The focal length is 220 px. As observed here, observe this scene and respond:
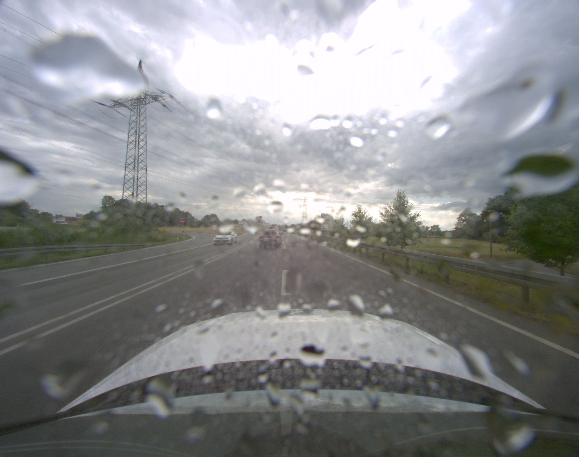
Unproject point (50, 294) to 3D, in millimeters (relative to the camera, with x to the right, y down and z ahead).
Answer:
(-5925, 1621, 5273)

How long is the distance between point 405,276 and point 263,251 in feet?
36.3

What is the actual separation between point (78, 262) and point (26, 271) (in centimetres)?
225

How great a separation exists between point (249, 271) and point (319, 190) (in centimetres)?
2288

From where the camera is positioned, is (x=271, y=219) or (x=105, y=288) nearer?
(x=105, y=288)

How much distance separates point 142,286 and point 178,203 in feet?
120

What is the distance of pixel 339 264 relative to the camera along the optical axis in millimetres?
9060

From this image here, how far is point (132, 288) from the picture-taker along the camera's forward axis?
5866 millimetres

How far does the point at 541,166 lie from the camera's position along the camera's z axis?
8131 mm

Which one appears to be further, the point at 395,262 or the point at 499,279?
the point at 395,262

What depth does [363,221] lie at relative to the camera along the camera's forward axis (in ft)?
92.3

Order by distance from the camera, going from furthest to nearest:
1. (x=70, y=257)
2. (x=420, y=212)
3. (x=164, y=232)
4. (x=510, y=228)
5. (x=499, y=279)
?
(x=164, y=232), (x=420, y=212), (x=70, y=257), (x=510, y=228), (x=499, y=279)

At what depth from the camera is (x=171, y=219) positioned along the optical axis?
37960mm

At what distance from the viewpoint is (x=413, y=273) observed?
7268 mm

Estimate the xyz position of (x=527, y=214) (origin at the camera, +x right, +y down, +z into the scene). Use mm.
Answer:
(8984, -496, 8317)

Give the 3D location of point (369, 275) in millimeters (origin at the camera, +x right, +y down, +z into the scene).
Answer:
(2486, 1546, 7104)

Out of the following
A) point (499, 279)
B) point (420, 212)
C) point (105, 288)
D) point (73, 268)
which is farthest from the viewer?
point (420, 212)

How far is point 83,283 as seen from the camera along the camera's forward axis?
635cm

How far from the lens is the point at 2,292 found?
18.2 feet

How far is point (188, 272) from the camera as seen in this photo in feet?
26.1

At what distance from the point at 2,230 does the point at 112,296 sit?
75.4ft

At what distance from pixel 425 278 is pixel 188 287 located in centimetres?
684

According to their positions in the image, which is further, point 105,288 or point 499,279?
point 105,288
